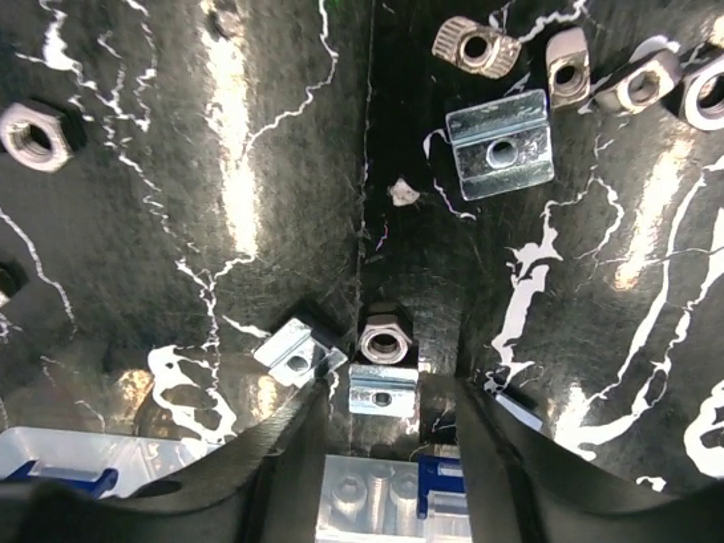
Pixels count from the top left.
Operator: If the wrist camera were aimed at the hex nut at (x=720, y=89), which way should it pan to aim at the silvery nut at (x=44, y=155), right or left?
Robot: Left.
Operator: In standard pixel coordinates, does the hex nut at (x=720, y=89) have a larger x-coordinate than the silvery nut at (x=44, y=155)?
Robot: Yes.
